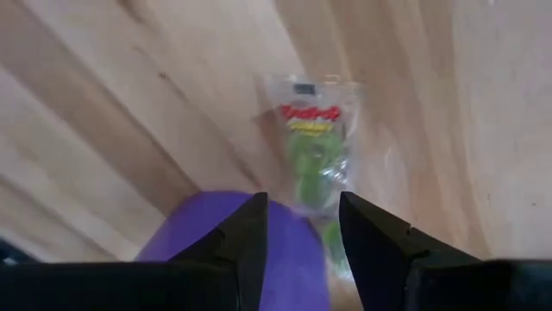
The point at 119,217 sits 202 mm from the camera.
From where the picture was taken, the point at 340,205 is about 103 mm away.
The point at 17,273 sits 35 mm from the camera.
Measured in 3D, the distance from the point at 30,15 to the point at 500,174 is 219 mm.
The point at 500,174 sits 129 mm from the camera.
